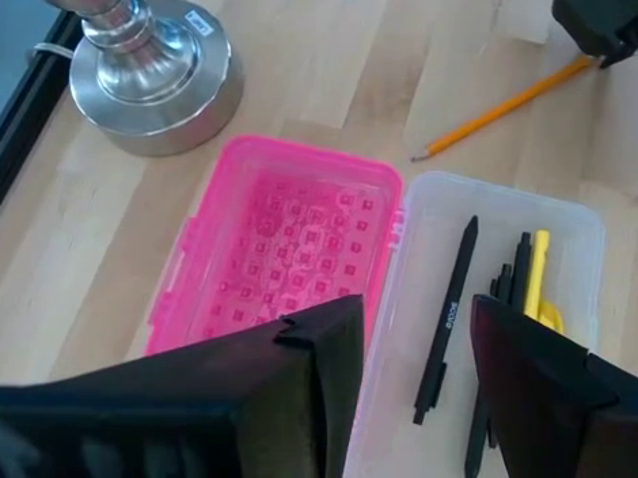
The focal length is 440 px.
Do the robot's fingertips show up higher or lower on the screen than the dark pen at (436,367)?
Higher.
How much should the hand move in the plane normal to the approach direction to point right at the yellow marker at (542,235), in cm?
11.8 centimetres right, 5.1 centimetres down.
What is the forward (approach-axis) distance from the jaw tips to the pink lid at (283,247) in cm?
20.7 centimetres.
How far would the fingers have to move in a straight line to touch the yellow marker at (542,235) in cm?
23.9 centimetres.
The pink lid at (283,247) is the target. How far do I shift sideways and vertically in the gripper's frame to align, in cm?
7.1 centimetres left, 6.2 centimetres down.
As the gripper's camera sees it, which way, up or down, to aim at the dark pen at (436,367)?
Down.
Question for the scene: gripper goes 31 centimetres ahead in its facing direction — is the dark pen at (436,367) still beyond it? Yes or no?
No.
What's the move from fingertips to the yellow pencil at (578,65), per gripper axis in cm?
16.9 centimetres right, 6.6 centimetres up, 29.6 centimetres forward.
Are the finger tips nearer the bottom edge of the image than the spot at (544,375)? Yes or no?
No.
